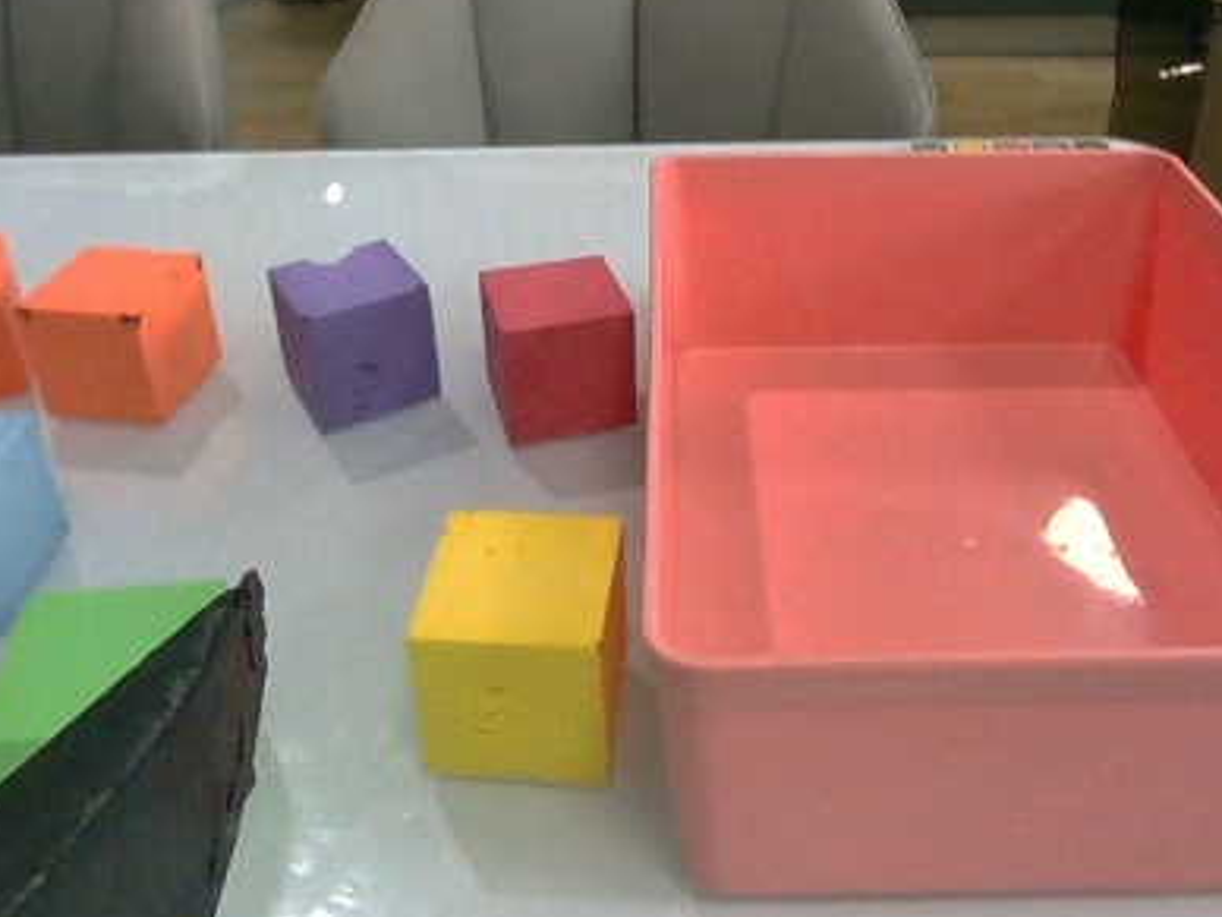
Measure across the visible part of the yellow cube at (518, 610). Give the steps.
True span ≈ 8.4 cm
Endpoints: (508, 776), (524, 515)
Apparent span = √((524 - 508)² + (776 - 515)²) = 261 px
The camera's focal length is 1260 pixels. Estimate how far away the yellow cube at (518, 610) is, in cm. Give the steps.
Distance = focal length × true span / apparent span = 1260 × 8.4 / 261 = 40.6 cm
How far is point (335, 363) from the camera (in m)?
0.569
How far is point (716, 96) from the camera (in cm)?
106.7
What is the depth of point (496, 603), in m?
0.393
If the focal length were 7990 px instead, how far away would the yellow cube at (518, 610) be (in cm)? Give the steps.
Distance = focal length × true span / apparent span = 7990 × 8.4 / 261 = 257.1 cm
